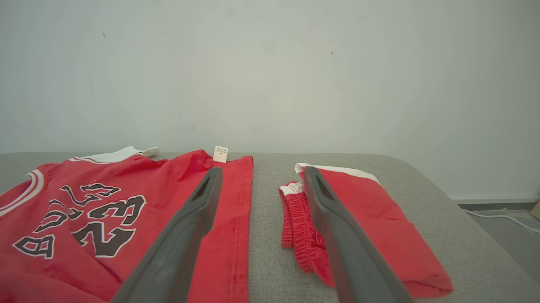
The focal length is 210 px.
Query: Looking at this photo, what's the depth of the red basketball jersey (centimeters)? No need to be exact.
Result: 24 cm
